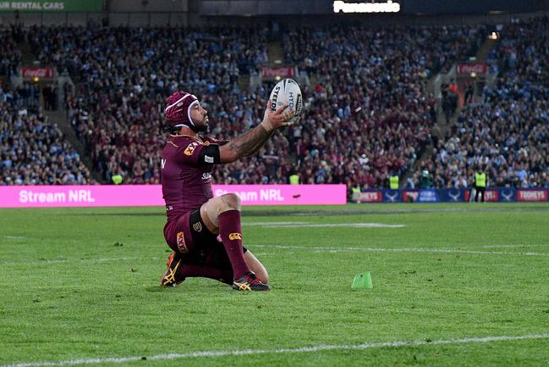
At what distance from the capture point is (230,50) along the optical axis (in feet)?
204

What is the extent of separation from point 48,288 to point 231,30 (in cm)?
5321

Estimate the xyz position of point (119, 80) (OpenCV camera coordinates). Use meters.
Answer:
(-8.04, -5.36, 56.91)

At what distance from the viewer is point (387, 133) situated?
183ft

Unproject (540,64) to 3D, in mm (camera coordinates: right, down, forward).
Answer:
(14852, -6601, 61031)

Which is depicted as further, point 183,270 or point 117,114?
point 117,114

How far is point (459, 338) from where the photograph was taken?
25.8ft

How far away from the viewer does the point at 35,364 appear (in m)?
6.82

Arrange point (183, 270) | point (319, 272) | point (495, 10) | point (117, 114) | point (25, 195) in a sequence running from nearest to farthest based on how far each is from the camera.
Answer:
point (183, 270), point (319, 272), point (25, 195), point (117, 114), point (495, 10)

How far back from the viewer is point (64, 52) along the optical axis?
5884 cm

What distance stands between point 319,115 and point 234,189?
34.5 ft

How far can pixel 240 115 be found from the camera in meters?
55.2

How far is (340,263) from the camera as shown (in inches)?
605

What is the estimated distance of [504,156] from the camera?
5509cm

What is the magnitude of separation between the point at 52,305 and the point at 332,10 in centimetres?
5354

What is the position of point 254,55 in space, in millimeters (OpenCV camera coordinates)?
(-1147, -7218, 61875)

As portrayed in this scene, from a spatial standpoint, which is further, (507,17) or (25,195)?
(507,17)

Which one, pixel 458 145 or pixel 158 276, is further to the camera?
pixel 458 145

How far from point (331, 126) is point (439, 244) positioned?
36376 mm

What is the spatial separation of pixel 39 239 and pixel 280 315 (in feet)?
45.0

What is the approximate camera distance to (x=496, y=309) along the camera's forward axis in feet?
31.6

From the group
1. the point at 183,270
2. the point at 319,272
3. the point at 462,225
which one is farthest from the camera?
the point at 462,225

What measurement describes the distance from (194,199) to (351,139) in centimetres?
4412
